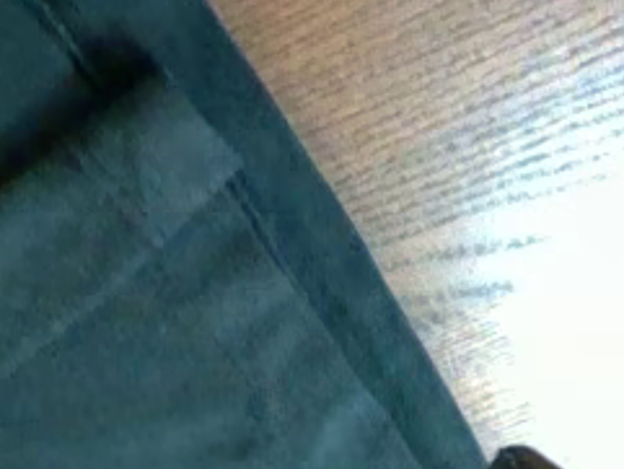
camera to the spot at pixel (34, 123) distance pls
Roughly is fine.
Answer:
16 centimeters
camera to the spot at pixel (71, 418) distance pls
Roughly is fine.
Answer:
19 centimeters
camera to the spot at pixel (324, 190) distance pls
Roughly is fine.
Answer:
18 centimeters
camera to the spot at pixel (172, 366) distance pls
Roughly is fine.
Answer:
19 centimeters
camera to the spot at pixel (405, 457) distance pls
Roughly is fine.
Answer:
21 centimeters
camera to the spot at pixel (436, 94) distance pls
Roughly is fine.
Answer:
17 centimeters
